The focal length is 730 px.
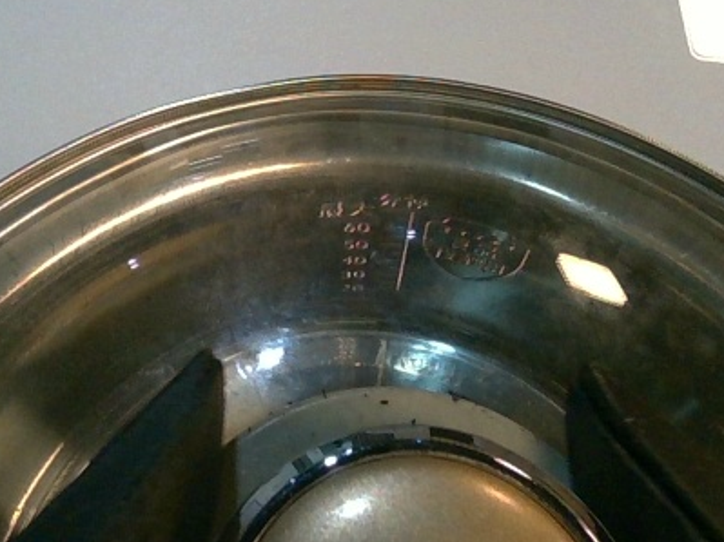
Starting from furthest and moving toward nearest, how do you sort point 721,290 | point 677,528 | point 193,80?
1. point 193,80
2. point 721,290
3. point 677,528

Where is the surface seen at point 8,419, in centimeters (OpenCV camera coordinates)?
(-7.8, 3.3, 15.6)

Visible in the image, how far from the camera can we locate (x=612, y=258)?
0.572 ft

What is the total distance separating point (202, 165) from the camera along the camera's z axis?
0.551 feet

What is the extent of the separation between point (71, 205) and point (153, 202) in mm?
18

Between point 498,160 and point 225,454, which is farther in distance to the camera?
point 498,160

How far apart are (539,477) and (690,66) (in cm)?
38.0

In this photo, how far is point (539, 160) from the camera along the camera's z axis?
6.81 inches

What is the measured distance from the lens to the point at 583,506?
0.084 meters

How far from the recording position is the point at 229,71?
1.234 ft

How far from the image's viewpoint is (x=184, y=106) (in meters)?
0.164

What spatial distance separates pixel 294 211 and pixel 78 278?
5.3cm

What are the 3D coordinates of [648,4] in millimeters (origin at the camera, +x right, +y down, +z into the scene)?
(168, -156, 423)

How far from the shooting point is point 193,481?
7.6 centimetres

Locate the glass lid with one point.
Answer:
[474, 185]

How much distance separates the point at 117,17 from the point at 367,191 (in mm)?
282

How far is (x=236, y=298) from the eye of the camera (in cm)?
18.2

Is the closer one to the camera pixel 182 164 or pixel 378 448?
pixel 378 448
